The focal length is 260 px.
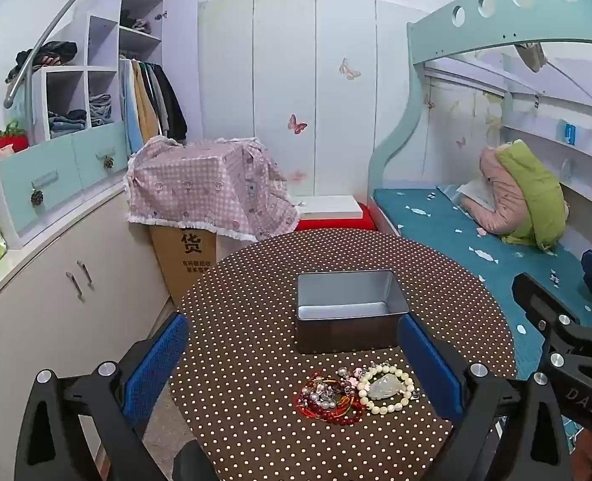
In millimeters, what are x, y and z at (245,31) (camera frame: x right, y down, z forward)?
(-318, -1325, 1225)

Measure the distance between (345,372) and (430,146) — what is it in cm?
177.7

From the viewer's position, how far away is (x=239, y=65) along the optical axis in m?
1.343

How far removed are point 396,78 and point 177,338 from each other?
183.6cm

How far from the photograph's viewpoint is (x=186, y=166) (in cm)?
96.8

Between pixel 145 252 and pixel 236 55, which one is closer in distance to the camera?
pixel 145 252

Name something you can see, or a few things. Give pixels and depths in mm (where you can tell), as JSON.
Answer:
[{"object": "pink checked cloth", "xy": [205, 189], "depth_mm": 1014}, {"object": "round polka-dot table", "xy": [260, 299], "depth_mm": 425}, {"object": "white bead bracelet", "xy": [385, 388]}]

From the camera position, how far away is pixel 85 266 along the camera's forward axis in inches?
27.47

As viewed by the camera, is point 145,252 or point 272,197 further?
point 272,197

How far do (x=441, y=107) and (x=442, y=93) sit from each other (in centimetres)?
11.2

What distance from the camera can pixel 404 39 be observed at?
4.011 ft

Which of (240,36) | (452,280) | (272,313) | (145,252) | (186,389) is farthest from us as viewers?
(240,36)

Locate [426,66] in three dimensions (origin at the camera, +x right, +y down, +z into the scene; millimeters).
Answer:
(869, -1155, 1278)

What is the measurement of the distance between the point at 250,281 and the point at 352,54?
1581 mm

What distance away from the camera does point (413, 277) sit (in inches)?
18.08

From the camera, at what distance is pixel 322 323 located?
29.3 cm

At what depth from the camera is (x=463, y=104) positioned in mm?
1398

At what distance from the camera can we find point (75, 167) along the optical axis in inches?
27.79
